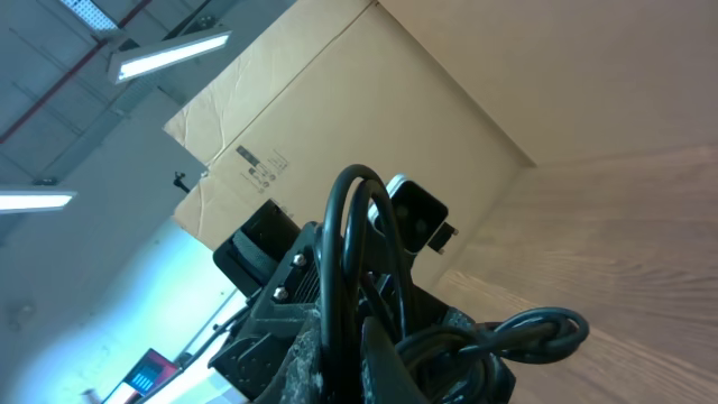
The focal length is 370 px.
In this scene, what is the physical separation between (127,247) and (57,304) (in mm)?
755

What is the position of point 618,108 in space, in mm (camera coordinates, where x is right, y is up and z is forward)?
(496, 173, 682)

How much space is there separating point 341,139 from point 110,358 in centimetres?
362.4

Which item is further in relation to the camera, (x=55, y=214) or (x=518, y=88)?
(x=55, y=214)

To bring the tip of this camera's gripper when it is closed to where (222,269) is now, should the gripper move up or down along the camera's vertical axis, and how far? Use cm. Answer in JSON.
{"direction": "down", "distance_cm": 2.4}

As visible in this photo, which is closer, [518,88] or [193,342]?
[518,88]

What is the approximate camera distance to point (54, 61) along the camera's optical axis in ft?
9.064

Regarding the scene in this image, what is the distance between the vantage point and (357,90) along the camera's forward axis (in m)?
1.016

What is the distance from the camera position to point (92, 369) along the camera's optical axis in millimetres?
3302

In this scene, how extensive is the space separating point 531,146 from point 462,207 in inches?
9.76

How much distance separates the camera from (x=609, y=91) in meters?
0.667

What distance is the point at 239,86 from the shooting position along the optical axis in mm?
940

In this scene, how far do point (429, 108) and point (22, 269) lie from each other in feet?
12.993

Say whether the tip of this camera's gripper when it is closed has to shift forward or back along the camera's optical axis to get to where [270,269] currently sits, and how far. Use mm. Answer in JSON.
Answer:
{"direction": "forward", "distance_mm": 195}

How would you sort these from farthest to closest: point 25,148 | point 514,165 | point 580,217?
1. point 25,148
2. point 514,165
3. point 580,217

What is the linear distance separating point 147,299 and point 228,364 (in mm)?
3762

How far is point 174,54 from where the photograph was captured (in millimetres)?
2731

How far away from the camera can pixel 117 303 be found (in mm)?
3393

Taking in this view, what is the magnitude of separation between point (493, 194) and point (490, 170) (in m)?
0.074

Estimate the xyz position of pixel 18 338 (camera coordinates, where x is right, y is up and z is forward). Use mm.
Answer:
(-2988, -1224, 3202)

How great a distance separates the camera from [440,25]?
2.825ft

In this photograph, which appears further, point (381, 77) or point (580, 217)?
point (381, 77)

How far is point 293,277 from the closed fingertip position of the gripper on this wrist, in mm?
117

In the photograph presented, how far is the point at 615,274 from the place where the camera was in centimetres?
57.7

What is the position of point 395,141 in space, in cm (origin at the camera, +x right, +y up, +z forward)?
(11.2, 16.5, 103.7)

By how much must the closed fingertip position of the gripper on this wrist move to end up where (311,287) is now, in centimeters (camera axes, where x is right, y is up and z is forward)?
(-2.5, -1.4, 10.9)

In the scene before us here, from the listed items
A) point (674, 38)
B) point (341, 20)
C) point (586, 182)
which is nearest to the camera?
point (674, 38)
